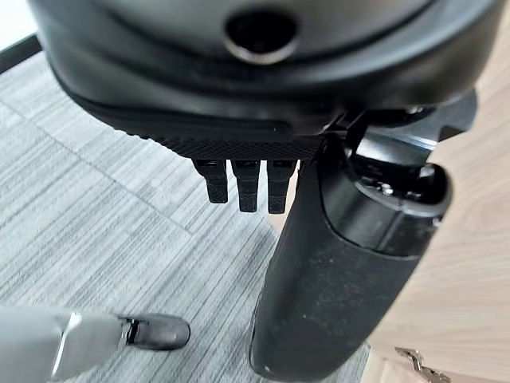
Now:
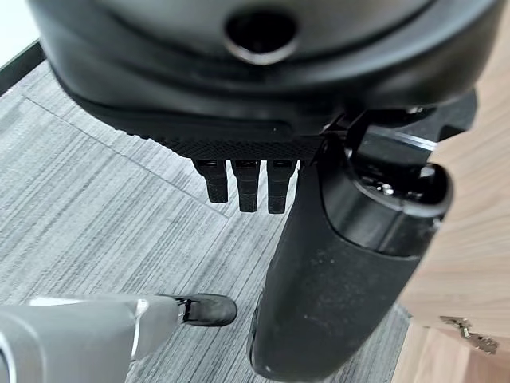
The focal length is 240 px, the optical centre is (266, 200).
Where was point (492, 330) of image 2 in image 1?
[442, 364]
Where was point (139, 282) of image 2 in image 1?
[85, 297]
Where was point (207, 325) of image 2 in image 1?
[155, 349]
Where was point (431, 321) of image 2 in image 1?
[388, 353]
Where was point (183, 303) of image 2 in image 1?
[129, 323]
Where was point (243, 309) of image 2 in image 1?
[197, 333]
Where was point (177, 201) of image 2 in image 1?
[139, 213]
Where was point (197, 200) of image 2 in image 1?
[161, 214]
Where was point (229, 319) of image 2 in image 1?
[180, 343]
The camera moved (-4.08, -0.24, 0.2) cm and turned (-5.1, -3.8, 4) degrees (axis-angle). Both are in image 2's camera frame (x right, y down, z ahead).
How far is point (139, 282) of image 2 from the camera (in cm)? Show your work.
Same point in image 1: (85, 297)
Lens distortion: small
Without the rotation = (85, 297) rotated by (5.1, 3.8, -4) degrees = (120, 280)
Disparity in x = 120 - 139 = -19 px
Pixels from centre = 120 - 266 = -146 px
Depth = (focal length * move right - pixels from centre * move ahead) / disparity = (240 * (-4.08) - (-146) * 0.2) / (-19) = (-979.2 - (-29.2)) / (-19) = -950 / (-19) = 50.0 cm
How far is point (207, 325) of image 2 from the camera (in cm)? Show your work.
Same point in image 1: (155, 349)
Lens distortion: small
Without the rotation = (155, 349) rotated by (5.1, 3.8, -4) degrees = (188, 324)
Disparity in x = 188 - 207 = -19 px
Pixels from centre = 188 - 266 = -78 px
Depth = (focal length * move right - pixels from centre * move ahead) / disparity = (240 * (-4.08) - (-78) * 0.2) / (-19) = (-979.2 - (-15.6)) / (-19) = -963.6 / (-19) = 50.7 cm
